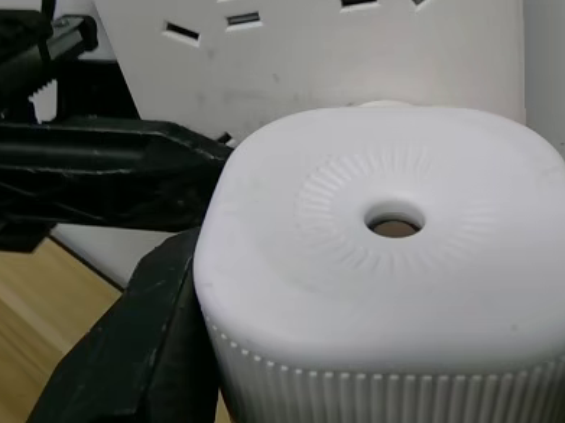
Prompt: camera to the mosquito repellent heater at x=402, y=264 distance pls
Give it in cm. Answer in JSON.
Response: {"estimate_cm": 7.2}

Prompt: Please determine whether point x=364, y=127 is closer to the camera than point x=103, y=289. Answer in JSON.
Response: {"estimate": true}

Prompt: At what distance from the camera does point x=481, y=87 appear? Give it in cm. Answer in JSON.
Response: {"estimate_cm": 11.7}

Prompt: Which one is closer to the lens, point x=464, y=173 or point x=364, y=36, in this image? Answer in JSON.
Response: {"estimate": "point x=464, y=173"}

Prompt: What's the depth to point x=535, y=139? Give it in cm. Answer in JSON.
Response: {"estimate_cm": 8.9}

Prompt: Is point x=309, y=238 less than 20cm from the camera? Answer in JSON.
Response: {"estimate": true}

Prompt: I need the actual distance from the mosquito repellent heater at x=402, y=264 to point x=481, y=87, not the on-screen one. Give it in cm. Answer in JSON.
Response: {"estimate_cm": 6.2}

